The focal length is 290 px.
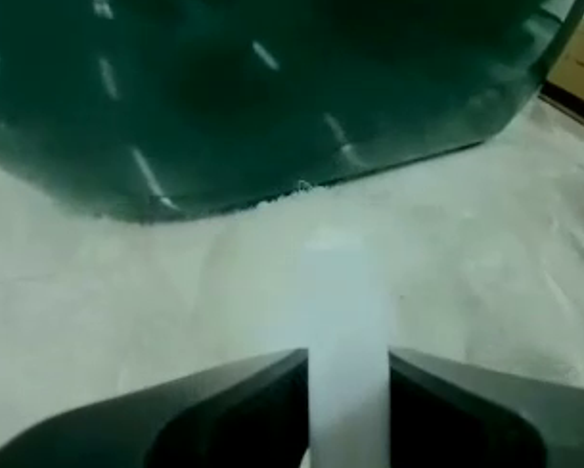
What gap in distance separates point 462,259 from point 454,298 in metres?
0.051

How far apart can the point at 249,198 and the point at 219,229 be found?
44 millimetres

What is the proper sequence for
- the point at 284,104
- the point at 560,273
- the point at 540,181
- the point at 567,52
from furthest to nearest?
the point at 567,52 → the point at 540,181 → the point at 560,273 → the point at 284,104

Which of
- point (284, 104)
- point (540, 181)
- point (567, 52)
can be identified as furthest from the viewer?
point (567, 52)

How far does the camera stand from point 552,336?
0.648ft

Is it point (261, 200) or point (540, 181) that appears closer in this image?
point (261, 200)

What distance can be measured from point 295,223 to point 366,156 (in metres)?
0.111

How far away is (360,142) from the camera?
11.16 inches

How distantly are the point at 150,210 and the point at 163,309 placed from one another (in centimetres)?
9.8

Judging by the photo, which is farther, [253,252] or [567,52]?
[567,52]

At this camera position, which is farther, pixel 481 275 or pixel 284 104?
pixel 481 275

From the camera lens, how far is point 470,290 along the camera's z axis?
0.239 meters

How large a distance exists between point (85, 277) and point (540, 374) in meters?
0.407

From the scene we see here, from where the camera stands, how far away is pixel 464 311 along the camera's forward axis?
22.5 cm

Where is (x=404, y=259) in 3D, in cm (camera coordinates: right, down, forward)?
(10.9, 2.7, 26.7)

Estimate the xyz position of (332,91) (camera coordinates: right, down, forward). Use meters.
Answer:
(0.030, -0.114, 0.211)

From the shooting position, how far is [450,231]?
29.2cm

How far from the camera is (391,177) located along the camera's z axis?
0.360 meters

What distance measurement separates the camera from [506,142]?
0.452m

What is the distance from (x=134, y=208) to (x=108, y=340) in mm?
120

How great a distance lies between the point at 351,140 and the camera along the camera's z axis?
0.905ft

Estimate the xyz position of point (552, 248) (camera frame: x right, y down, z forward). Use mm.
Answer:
(311, 25, 268)

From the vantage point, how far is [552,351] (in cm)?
18.8
